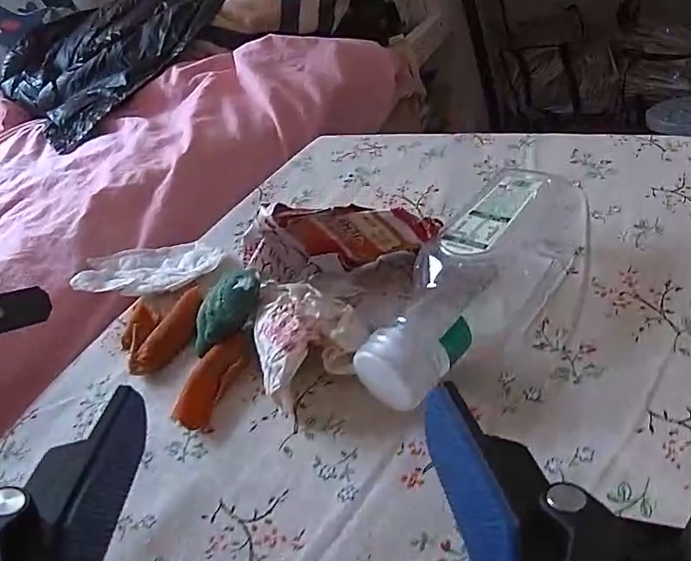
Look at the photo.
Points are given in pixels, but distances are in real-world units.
Pixel (96, 10) and pixel (630, 139) sit about 113.9 cm from each other.
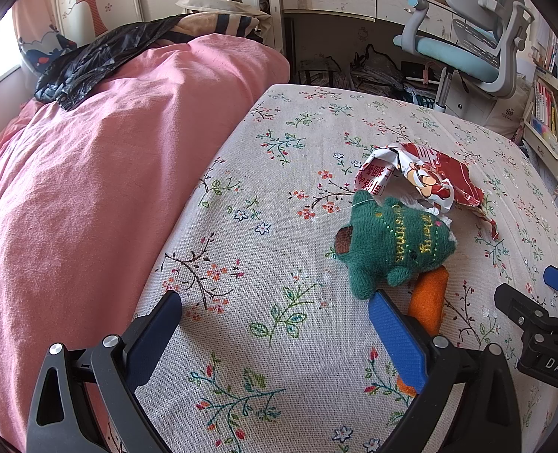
Pixel (194, 83) and pixel (110, 320) sit about 26.6 cm from each other.
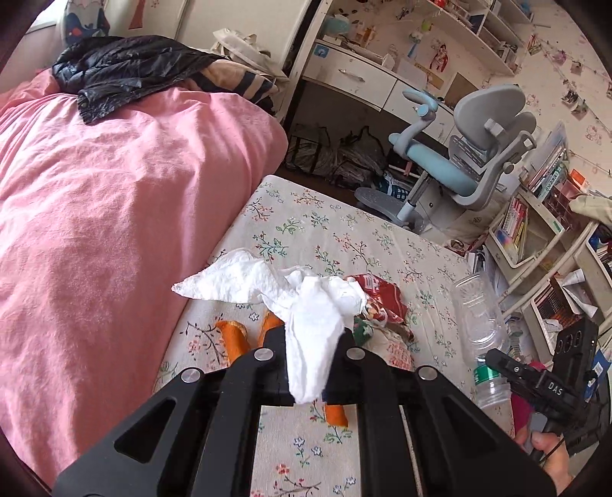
Pixel (331, 164) and pixel (253, 130) sit about 92.8 cm from each other.
